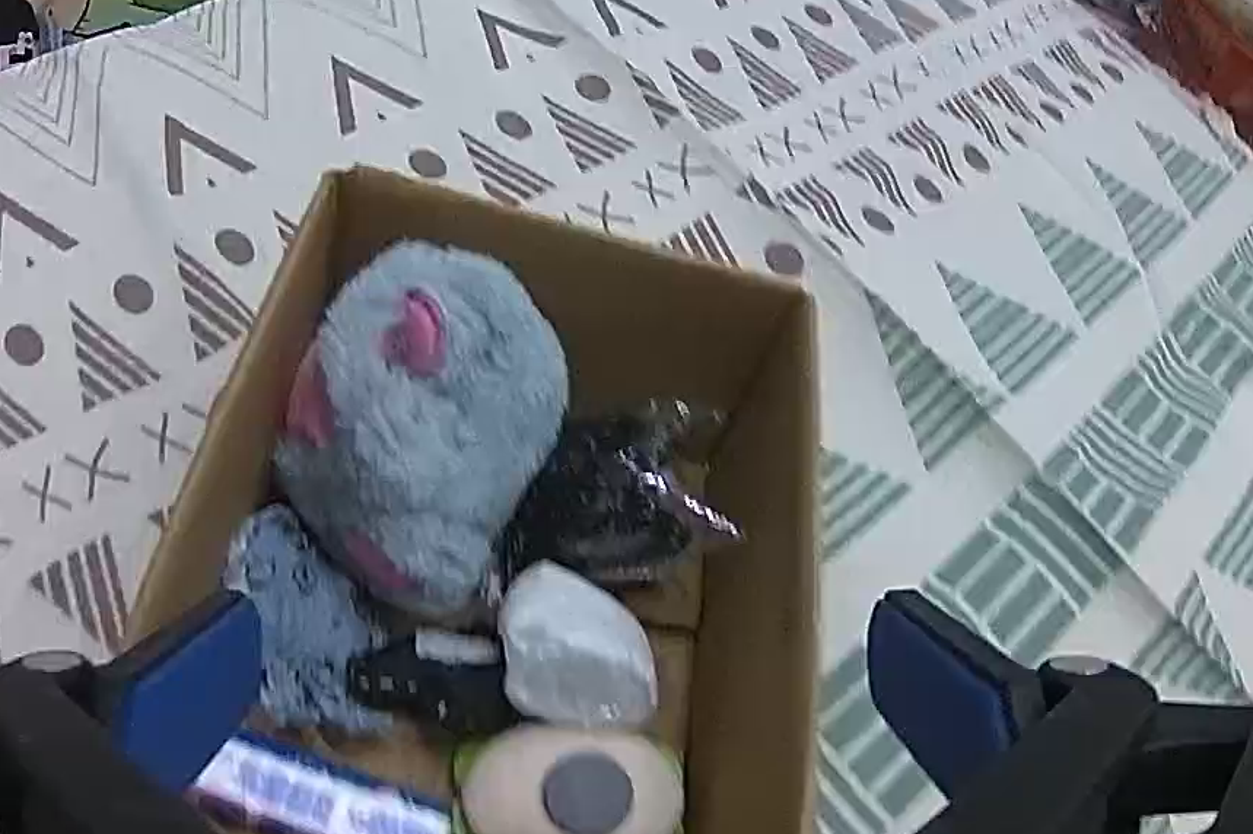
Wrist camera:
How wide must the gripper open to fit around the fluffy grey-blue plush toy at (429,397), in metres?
Approximately 0.067m.

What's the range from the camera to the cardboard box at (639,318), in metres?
Approximately 0.319m.

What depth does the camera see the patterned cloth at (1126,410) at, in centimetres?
Approximately 43.8cm.

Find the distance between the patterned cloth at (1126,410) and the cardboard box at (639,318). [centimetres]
Approximately 25.8cm.

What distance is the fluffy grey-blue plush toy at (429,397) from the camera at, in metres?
Approximately 0.289m.

